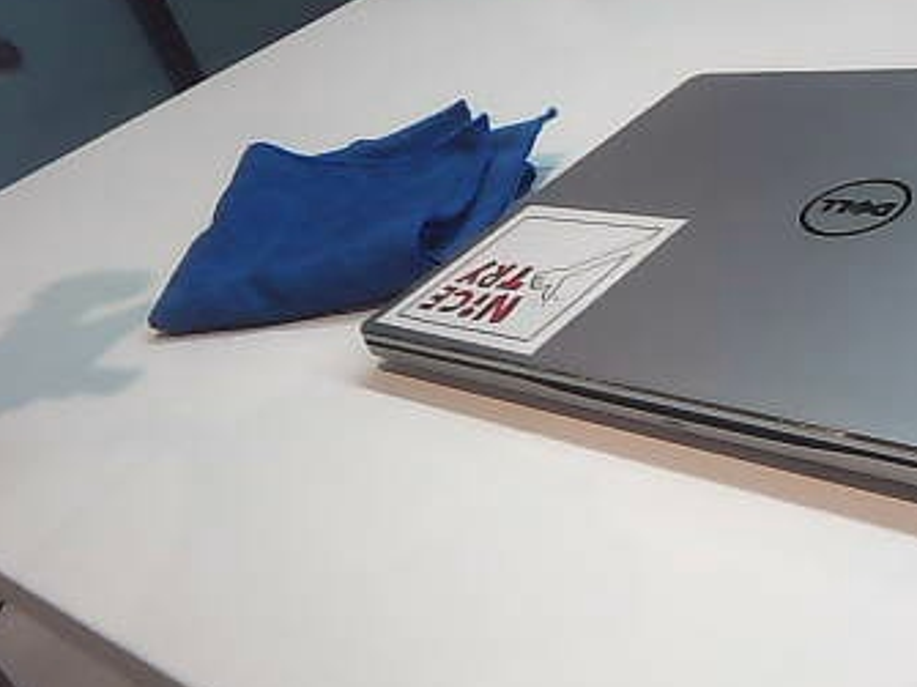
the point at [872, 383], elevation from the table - 1.7 cm
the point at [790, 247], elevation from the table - 1.8 cm
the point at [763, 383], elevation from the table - 1.7 cm
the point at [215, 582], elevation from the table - 0.0 cm
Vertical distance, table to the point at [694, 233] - 1.9 cm
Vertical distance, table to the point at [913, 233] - 1.9 cm
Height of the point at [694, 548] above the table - 0.0 cm
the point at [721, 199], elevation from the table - 1.9 cm
